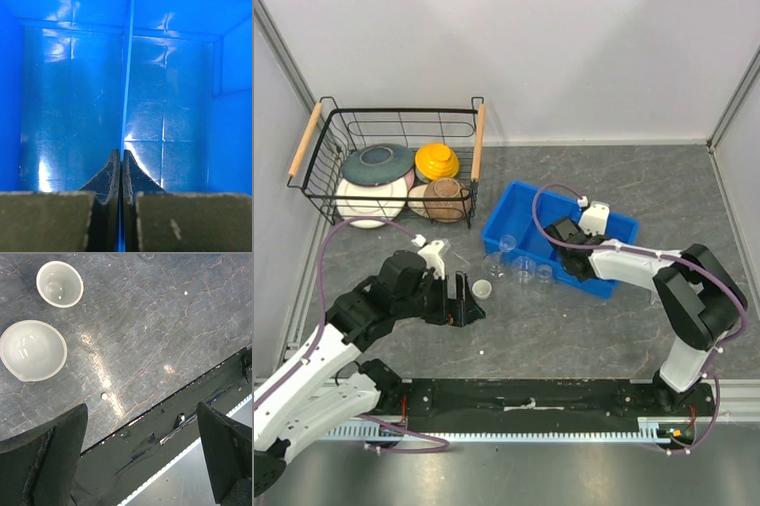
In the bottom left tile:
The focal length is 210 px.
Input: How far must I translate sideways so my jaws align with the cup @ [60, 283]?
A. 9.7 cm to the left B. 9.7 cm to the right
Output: A
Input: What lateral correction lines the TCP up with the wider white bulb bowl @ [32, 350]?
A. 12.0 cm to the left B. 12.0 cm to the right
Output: A
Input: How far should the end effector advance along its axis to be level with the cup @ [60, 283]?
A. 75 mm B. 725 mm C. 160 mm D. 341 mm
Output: C
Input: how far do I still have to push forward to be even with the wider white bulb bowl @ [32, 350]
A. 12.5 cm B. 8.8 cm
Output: B
